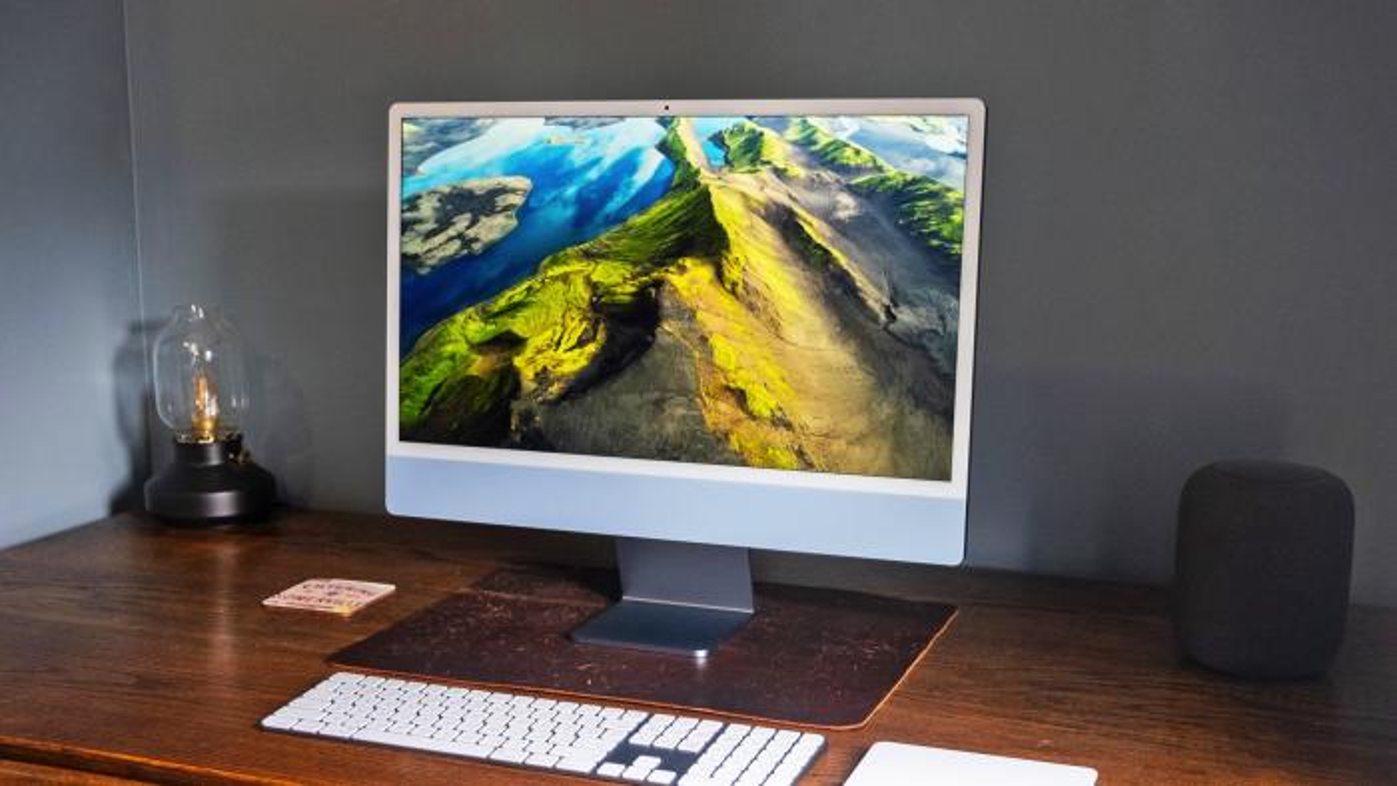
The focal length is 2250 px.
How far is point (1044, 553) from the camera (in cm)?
217.2
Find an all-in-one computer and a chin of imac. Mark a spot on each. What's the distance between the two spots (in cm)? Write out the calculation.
All-in-one computer: pixel (687, 336), depth: about 190.1 cm
Chin of imac: pixel (693, 507), depth: about 193.0 cm
Gap in the image plane: about 14.6 cm
Depth gap = 193.0 - 190.1 = 2.9 cm
Straight-line distance = sqrt(gap in the image plane^2 + depth gap^2) = sqrt(14.6^2 + 2.9^2) = 14.9 cm
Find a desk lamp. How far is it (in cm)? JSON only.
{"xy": [204, 425], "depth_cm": 236.9}
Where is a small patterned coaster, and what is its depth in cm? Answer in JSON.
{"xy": [330, 595], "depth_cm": 205.9}
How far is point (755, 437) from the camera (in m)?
1.898
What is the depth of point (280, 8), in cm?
238.0
